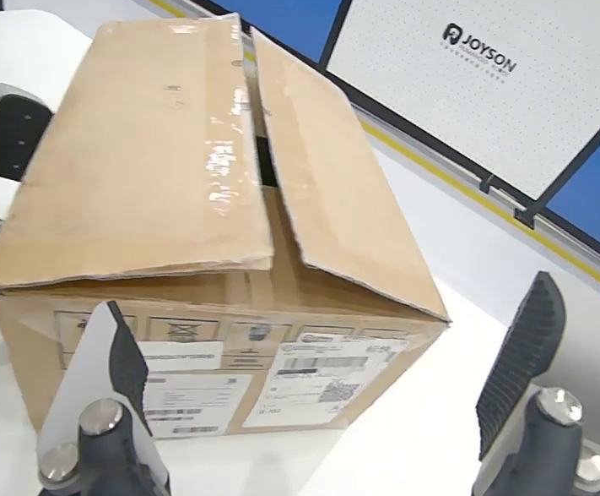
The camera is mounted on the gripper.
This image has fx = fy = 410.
the spot at pixel (x=255, y=474) depth (from camera) - 30.6 cm
the spot at pixel (x=467, y=318) depth (from camera) - 50.7 cm
the spot at pixel (x=127, y=188) depth (from camera) - 22.0 cm
the spot at pixel (x=467, y=479) depth (from camera) - 35.4 cm
the spot at pixel (x=90, y=51) depth (from camera) - 32.6 cm
